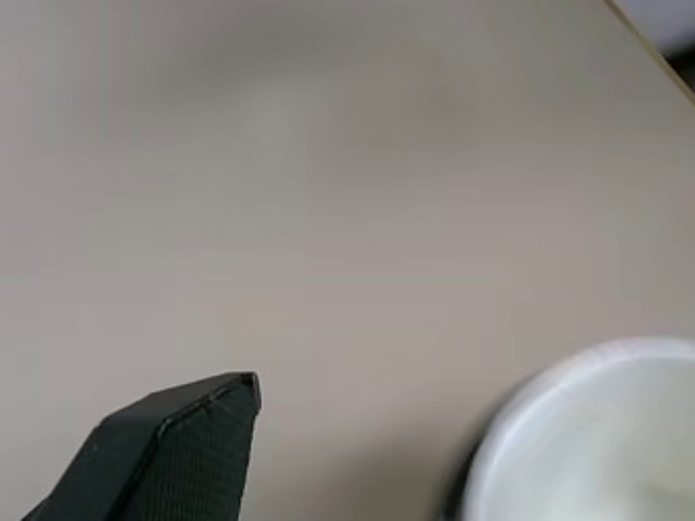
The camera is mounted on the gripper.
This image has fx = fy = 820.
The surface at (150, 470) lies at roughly 7 cm from the camera.
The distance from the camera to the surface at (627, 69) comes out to 37 cm.
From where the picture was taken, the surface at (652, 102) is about 36 cm away.
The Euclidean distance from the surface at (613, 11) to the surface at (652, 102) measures 6 cm.
